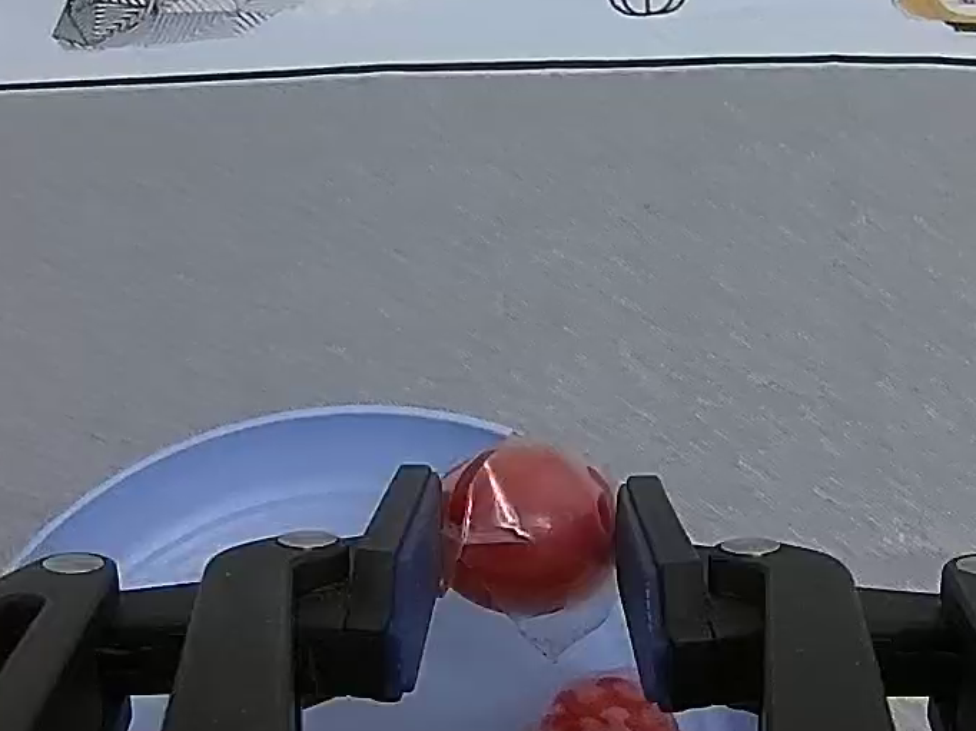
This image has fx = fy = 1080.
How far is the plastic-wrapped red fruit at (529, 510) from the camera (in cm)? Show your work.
True span ~ 2.4 cm
Edge pixels: (529, 442), (529, 615)
Apparent span = 615 - 442 = 173 px
Distance from the camera = focal length * true span / apparent span = 1080 * 2.4 / 173 = 15.0 cm
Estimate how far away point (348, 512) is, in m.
0.272
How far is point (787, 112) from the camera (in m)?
0.384
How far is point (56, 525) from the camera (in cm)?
25.0
